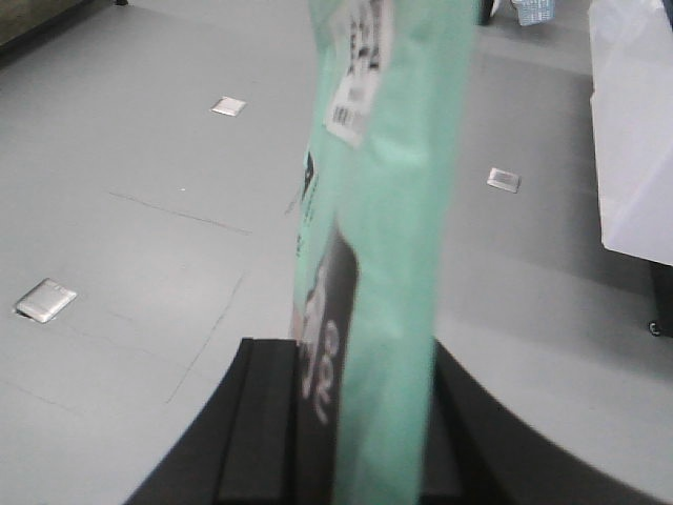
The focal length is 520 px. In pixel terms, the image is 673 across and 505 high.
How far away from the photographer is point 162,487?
81 millimetres

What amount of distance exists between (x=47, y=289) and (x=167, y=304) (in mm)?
329

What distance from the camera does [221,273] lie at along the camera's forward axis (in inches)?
59.25

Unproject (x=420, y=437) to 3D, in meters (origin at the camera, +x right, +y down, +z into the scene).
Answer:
(0.015, 0.036, 0.095)

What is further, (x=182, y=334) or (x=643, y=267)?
(x=643, y=267)

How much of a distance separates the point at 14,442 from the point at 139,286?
0.466m

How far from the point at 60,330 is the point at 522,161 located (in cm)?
165.4

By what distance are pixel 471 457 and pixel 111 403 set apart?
129.4 cm

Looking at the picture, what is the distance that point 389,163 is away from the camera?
0.094 m

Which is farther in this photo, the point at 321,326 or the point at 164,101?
the point at 164,101

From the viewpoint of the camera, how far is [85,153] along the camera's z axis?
184.5 centimetres

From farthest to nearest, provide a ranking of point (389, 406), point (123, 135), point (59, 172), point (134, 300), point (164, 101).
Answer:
point (164, 101) → point (123, 135) → point (59, 172) → point (134, 300) → point (389, 406)

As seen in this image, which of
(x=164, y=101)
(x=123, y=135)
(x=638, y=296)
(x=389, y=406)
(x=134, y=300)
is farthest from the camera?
(x=164, y=101)

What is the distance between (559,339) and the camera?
4.728ft

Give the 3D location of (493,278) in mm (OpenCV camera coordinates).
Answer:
(475, 126, 1576)

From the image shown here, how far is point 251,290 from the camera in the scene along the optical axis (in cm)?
146.9

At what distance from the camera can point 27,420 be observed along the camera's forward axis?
116.9 cm

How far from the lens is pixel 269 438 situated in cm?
9.8

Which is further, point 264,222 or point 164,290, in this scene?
point 264,222

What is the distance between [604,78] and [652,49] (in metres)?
0.418

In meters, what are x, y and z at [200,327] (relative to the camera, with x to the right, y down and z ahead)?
(-0.356, 0.240, 1.370)

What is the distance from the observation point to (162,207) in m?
1.679

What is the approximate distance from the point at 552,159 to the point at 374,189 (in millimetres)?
2132
